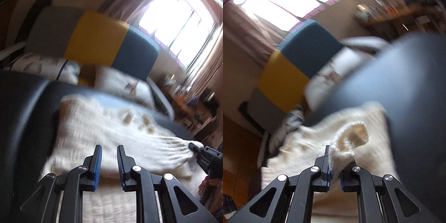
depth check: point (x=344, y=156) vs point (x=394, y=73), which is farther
Point (x=394, y=73).
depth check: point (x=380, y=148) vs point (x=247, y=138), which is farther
Point (x=247, y=138).
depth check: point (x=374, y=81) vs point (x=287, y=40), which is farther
Point (x=287, y=40).
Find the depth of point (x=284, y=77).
77.0 cm.
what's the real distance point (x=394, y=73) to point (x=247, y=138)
178.3 cm.
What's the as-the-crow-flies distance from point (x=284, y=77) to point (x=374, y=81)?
75.9 cm.
